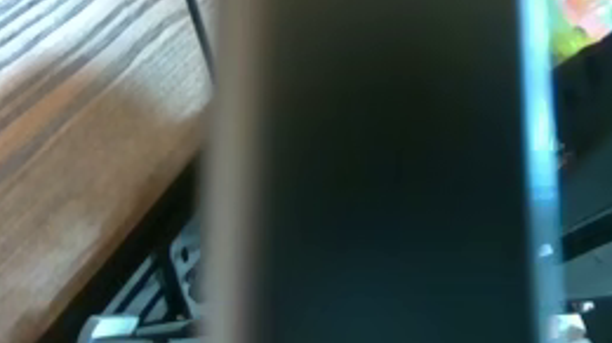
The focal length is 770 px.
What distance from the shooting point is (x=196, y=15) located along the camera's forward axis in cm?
43.9

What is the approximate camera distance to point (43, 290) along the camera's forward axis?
378 mm

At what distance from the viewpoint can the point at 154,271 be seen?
1.388ft

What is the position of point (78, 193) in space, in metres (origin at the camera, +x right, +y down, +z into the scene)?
(-0.106, 0.011, 0.385)

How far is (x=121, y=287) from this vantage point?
0.404 meters

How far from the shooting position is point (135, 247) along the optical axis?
0.427 metres

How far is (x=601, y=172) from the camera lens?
0.192 meters

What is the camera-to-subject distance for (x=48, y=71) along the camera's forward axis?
1.145 ft

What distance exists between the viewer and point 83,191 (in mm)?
388

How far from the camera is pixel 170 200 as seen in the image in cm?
45.4

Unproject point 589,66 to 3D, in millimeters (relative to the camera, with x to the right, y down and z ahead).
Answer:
(81, -30, 210)

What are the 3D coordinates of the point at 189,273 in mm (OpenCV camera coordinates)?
(-63, 57, 439)
